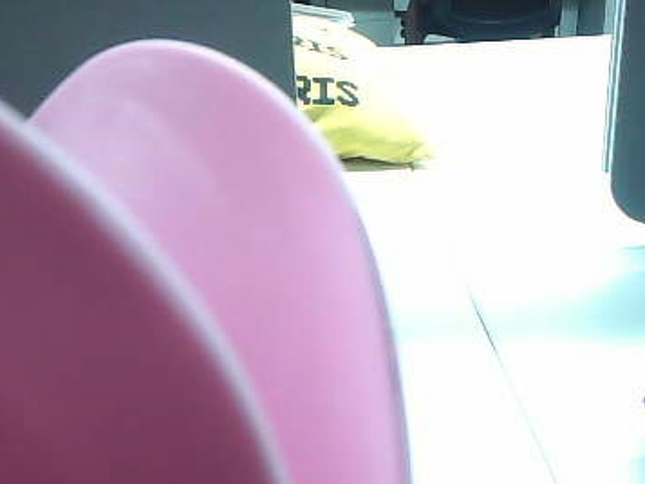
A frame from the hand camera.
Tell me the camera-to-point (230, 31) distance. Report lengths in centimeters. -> 47.5 centimeters
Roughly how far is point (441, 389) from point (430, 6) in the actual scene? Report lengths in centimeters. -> 294.3 centimeters
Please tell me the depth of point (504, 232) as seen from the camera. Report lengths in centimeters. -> 59.4 centimeters
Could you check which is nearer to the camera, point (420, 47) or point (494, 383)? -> point (494, 383)
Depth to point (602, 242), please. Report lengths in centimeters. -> 57.0 centimeters
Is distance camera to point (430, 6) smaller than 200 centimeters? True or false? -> false
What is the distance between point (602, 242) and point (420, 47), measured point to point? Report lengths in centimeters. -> 68.2 centimeters
